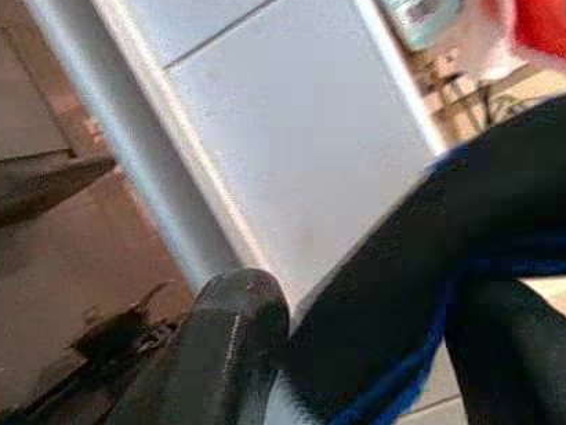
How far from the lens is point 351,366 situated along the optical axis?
0.08 meters

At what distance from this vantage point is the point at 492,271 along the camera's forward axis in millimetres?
85

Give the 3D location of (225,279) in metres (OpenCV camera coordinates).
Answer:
(-0.010, 0.011, 0.093)

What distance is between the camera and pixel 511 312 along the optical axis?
7.8 centimetres

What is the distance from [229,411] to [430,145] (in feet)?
0.97

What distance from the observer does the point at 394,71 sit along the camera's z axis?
13.38 inches

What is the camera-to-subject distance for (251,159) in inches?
14.46

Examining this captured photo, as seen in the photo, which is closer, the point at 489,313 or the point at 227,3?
the point at 489,313

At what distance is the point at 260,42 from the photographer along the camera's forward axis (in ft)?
1.17

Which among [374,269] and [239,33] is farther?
[239,33]

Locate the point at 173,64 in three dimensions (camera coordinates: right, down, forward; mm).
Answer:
(-71, -96, 373)

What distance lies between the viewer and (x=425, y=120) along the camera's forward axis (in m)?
0.34

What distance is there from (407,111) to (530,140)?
26.7 centimetres

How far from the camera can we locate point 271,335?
8.7 centimetres

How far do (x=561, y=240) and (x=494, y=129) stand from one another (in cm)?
1.9

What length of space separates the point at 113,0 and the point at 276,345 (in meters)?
0.34

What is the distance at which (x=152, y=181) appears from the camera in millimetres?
382

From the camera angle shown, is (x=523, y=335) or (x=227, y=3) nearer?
(x=523, y=335)

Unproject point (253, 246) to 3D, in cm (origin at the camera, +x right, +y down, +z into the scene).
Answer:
(-2.0, 2.3, 37.1)
